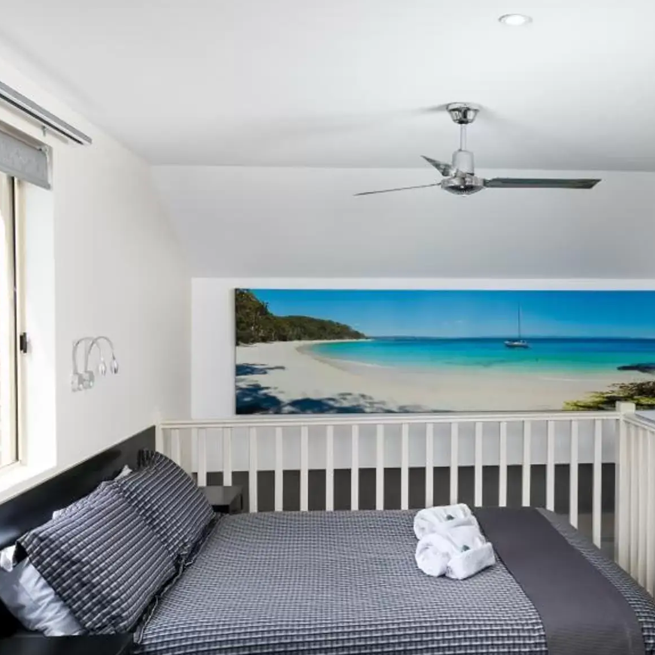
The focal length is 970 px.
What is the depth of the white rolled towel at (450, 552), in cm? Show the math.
Edge pixels: (415, 555), (495, 556)
True span ≈ 28.1 cm
Span in the image = sqrt((495 - 415)^2 + (556 - 555)^2) = 80 px
Depth = focal length * true span / span in the image = 970 * 28.1 / 80 = 340.7 cm
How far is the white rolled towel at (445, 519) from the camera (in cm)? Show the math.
Edge pixels: (413, 529), (474, 517)
True span ≈ 24.8 cm
Span in the image = sqrt((474 - 413)^2 + (529 - 517)^2) = 62 px
Depth = focal length * true span / span in the image = 970 * 24.8 / 62 = 388.0 cm
